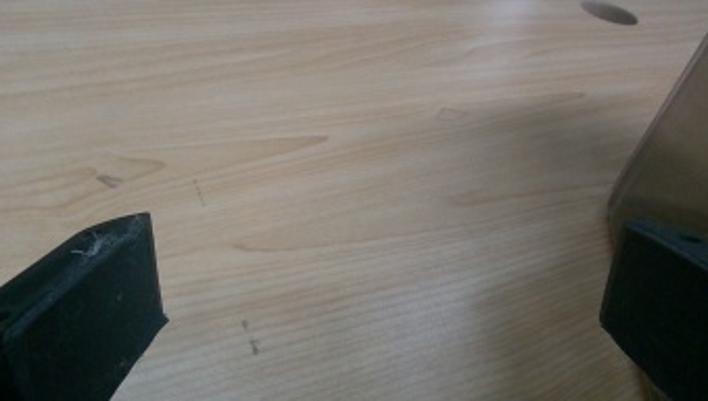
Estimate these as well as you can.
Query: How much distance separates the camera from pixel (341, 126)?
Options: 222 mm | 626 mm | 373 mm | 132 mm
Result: 222 mm
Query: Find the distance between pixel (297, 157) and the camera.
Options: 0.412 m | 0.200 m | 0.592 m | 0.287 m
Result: 0.200 m
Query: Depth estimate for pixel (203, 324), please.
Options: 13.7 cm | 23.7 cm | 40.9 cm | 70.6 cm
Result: 13.7 cm
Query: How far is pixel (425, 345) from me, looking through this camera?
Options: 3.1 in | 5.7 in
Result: 5.7 in
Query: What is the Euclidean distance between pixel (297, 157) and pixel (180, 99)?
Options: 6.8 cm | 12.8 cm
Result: 6.8 cm
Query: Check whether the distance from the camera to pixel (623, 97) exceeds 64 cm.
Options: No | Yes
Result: No
